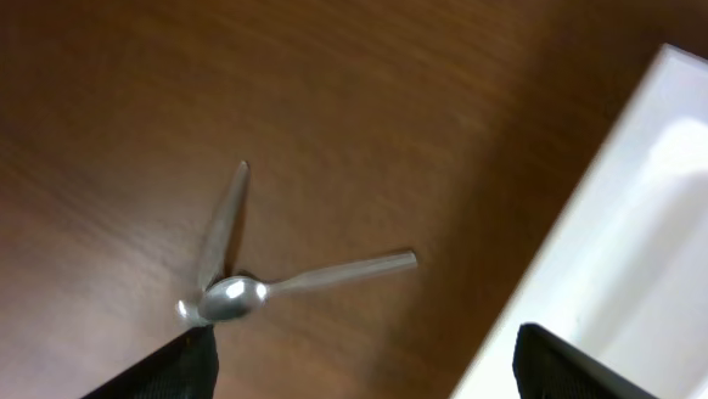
| pixel 421,38 distance from viewpoint | 20.7 centimeters |
| pixel 158,172 depth (from camera) | 25.3 centimeters |
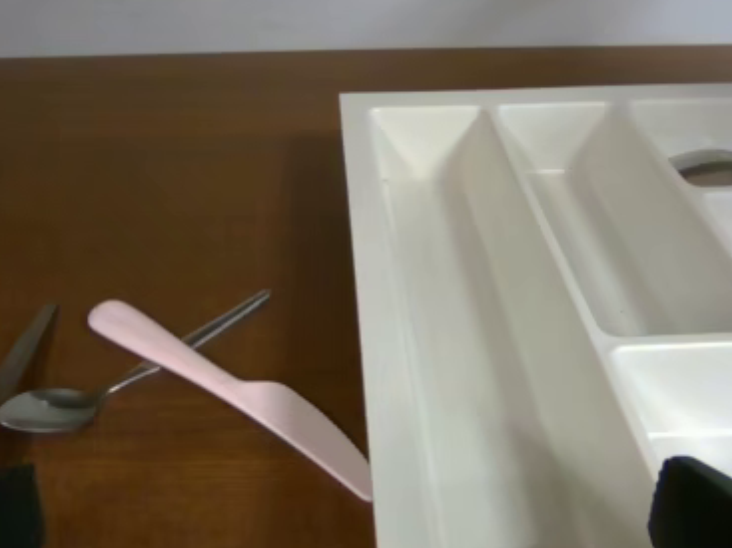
| pixel 232,331 distance from viewpoint | 32.8 centimeters |
| pixel 655,381 depth (from camera) | 26.4 centimeters |
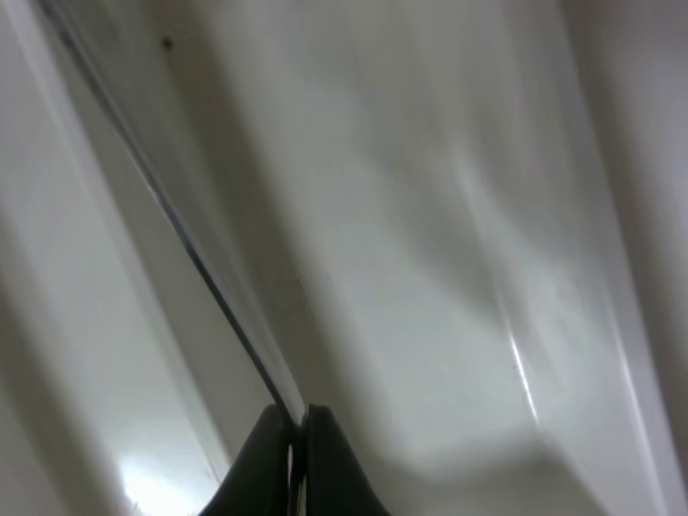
| pixel 10,174 distance from viewpoint | 15.2 centimeters |
| pixel 446,40 depth (from camera) | 14.4 centimeters |
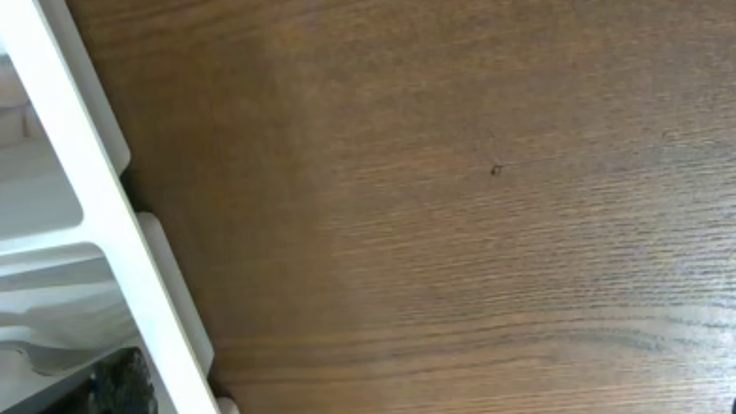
| pixel 512,388 distance from viewpoint | 28.6 centimeters |
| pixel 688,324 depth (from camera) | 25.2 centimeters |
